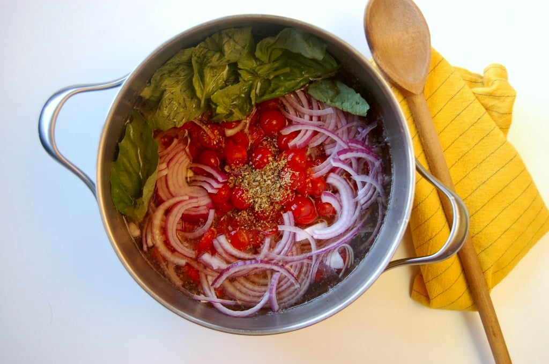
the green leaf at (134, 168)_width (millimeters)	37
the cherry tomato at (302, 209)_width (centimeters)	2.3
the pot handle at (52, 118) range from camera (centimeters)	34.4
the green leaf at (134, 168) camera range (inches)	15.3
